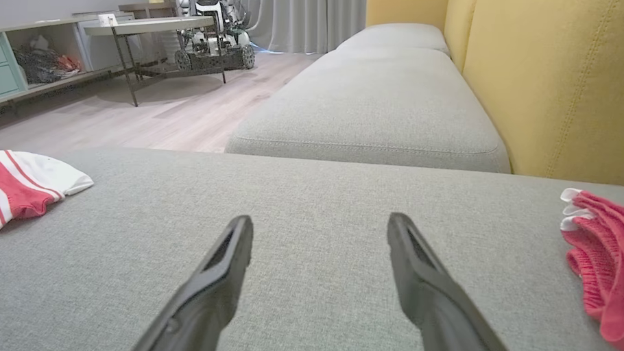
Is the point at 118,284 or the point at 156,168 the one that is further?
the point at 156,168

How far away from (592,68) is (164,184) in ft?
1.89

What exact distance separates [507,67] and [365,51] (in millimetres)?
662

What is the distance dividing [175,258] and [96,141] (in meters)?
1.63

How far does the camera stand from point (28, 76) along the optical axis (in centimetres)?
211.8

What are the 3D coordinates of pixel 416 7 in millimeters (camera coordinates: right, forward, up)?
(743, 2389, 1186)

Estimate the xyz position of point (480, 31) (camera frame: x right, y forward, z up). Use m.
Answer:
(0.553, 1.103, 0.470)

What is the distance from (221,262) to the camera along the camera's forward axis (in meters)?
0.09

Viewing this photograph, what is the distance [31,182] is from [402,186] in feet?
1.43

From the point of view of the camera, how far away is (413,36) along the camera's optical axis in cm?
172.3

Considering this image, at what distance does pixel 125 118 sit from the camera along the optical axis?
1921 millimetres

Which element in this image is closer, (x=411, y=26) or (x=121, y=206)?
(x=121, y=206)

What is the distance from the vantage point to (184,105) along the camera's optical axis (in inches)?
80.86

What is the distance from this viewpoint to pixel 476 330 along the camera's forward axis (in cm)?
6.9

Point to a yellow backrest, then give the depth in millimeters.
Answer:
(595, 58), 435 millimeters

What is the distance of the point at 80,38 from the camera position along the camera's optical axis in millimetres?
2242

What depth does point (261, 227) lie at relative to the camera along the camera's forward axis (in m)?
0.33

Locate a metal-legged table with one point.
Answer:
(149,27)

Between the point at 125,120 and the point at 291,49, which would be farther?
the point at 291,49
